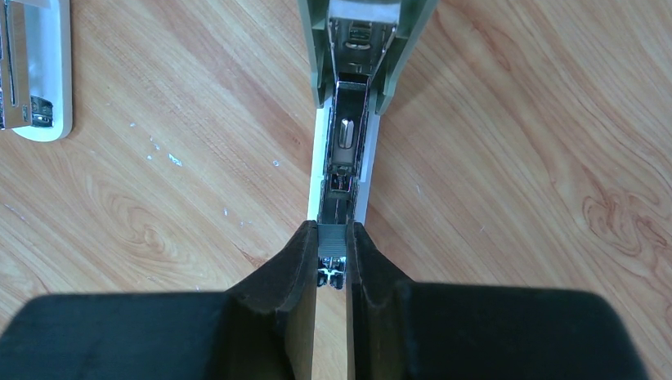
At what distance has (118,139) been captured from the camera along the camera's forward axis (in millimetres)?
180

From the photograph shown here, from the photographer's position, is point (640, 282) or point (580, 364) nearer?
point (580, 364)

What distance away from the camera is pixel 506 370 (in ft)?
0.097

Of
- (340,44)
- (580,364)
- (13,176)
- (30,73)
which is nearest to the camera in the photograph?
(580,364)

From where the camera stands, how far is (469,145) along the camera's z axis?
0.175m

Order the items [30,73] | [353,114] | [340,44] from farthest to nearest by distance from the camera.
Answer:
[30,73], [353,114], [340,44]

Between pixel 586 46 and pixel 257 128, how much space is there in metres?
0.157

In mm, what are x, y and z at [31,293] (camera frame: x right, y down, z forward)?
(-189, 64, 213)

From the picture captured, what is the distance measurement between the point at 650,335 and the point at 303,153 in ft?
0.744

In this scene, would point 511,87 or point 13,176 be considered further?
point 13,176

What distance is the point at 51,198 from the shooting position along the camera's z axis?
0.192 meters

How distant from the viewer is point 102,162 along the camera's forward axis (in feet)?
0.603

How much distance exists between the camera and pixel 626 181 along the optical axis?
0.178 meters

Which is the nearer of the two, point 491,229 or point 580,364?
point 580,364

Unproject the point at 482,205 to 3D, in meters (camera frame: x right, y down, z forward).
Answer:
(0.077, 0.008, 0.185)

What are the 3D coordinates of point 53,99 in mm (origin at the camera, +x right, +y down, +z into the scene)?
(-137, -44, 165)

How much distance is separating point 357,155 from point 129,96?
0.121 meters

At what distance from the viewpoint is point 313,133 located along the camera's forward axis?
0.177m

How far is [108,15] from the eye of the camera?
0.161 meters

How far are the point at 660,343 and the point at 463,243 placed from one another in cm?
13.6

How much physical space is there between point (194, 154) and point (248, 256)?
0.063 metres

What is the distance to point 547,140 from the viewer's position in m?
0.173

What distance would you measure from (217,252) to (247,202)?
0.119 ft
